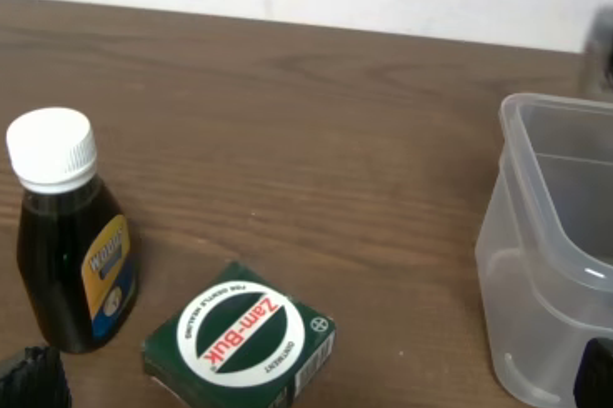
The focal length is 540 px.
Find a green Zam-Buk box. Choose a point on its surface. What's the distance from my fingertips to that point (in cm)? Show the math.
Where the fingertips would meet: pixel (303, 372), depth ≈ 9.5 cm
Green Zam-Buk box: pixel (242, 347), depth ≈ 23.3 cm
Forward = object depth - fingertip depth = 23.3 - 9.5 = 13.8 cm
Right of the fingertips ≈ -2.8 cm
Down from the fingertips ≈ 3.8 cm
Total distance = √(forward² + right² + down²) = √(13.8² + (-2.8)² + 3.8²) = 14.6 cm
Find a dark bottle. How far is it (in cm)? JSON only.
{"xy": [72, 255], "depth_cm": 21.7}
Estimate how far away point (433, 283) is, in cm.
30.7
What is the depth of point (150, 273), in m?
0.295
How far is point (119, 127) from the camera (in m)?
0.403
